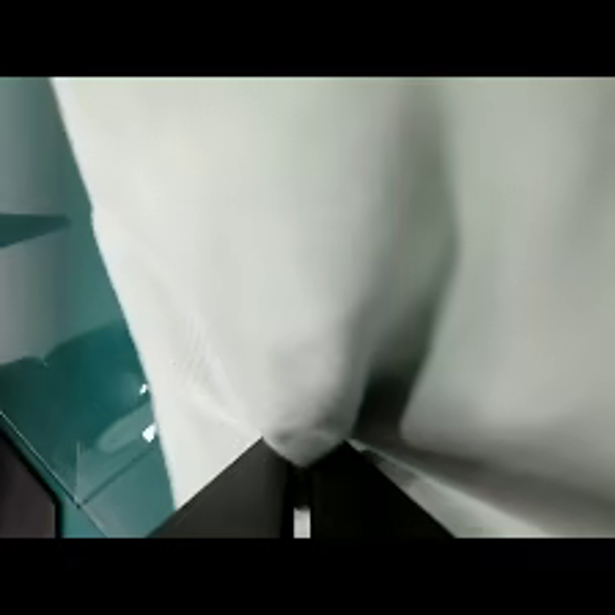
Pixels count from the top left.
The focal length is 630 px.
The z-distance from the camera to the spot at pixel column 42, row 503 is 420 mm.
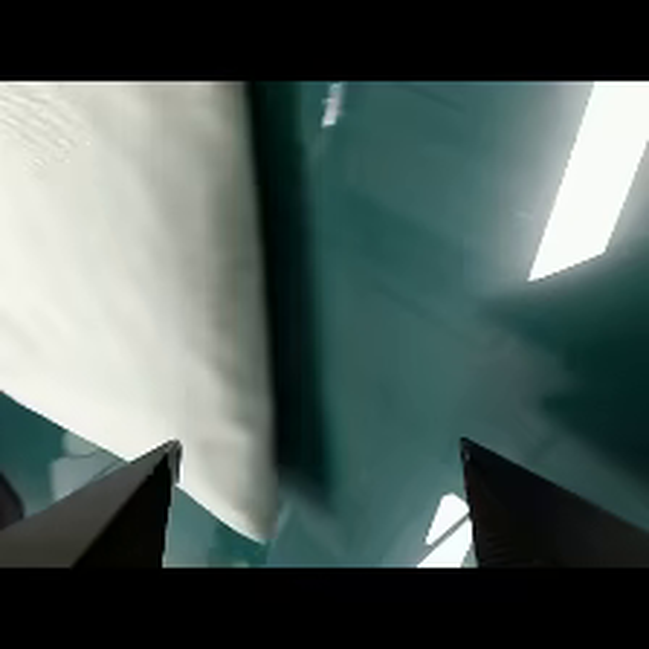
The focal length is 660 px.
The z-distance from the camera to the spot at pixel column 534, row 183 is 137 mm.
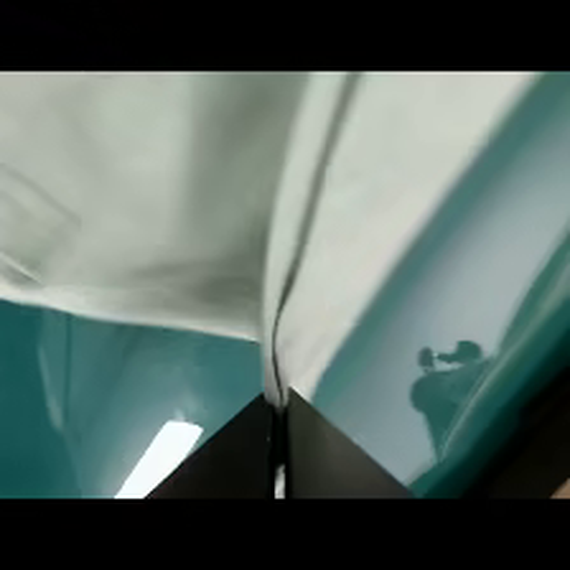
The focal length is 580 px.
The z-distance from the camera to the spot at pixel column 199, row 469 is 114 mm.
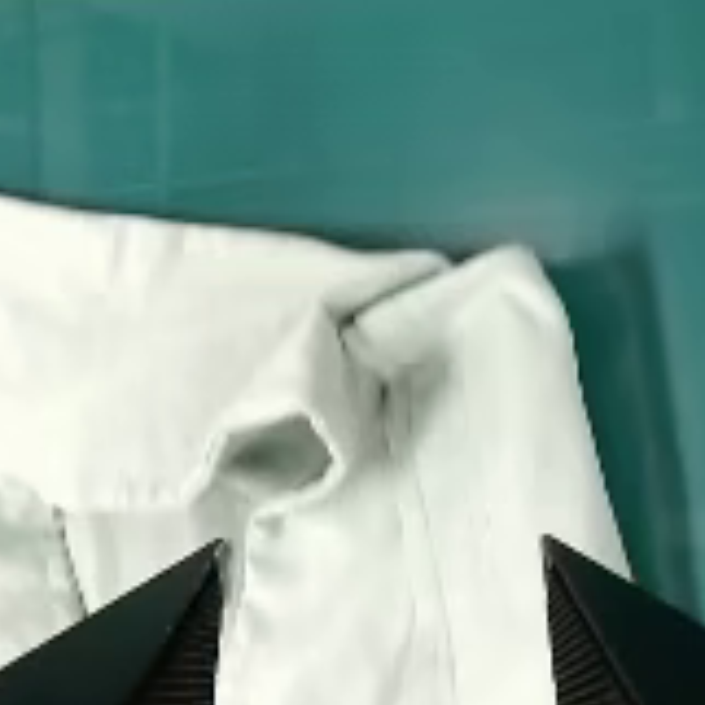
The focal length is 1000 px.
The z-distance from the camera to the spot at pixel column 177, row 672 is 136 mm.
